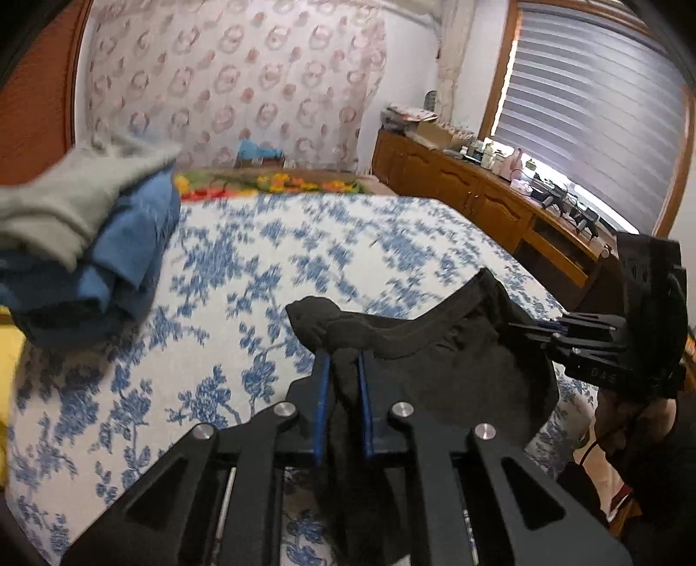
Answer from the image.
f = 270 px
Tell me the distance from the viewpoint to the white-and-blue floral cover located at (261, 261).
10.2 in
